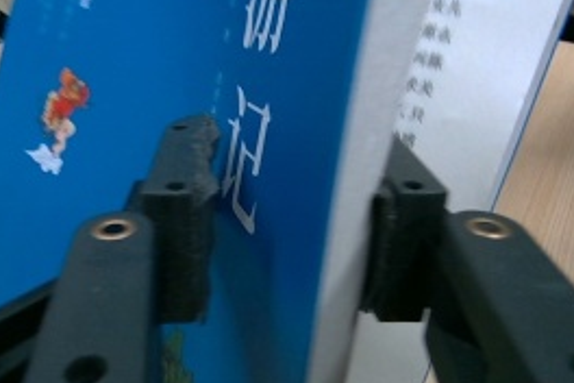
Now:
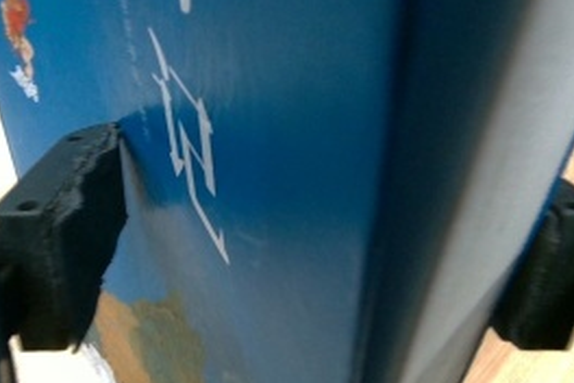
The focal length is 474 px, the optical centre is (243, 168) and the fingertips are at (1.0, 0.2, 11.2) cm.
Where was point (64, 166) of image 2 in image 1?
[186, 152]
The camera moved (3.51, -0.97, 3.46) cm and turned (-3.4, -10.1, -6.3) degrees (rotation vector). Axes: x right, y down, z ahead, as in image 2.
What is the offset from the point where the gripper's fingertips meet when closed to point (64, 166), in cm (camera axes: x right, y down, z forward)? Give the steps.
Same point in image 1: (186, 152)
Lens distortion: small
Corrected for the turn = (186, 152) rotated by (3.4, 10.1, 6.3) degrees = (273, 122)
Disparity in x = 273 - 64 = 209 px
Pixels from centre = 273 - 243 = 30 px
Depth = (focal length * move right - pixels from centre * move ahead) / disparity = (474 * 3.51 - 30 * 3.46) / 209 = (1663.74 - 103.8) / 209 = 1559.94 / 209 = 7.5 cm
Right of the camera = (x - centre x) * depth / focal length = (64 - 243) * 7.5 / 474 = -2.8 cm
Down from the camera = (y - centre y) * depth / focal length = (166 - 168) * 7.5 / 474 = 0.0 cm
From the fingertips = (right, down, depth) - fingertips = (-2.8, 0.0, 7.5) - (1.0, 0.2, 11.2) = (-3.8, -0.2, -3.7) cm
Would the fingertips close on that exact spot? maybe
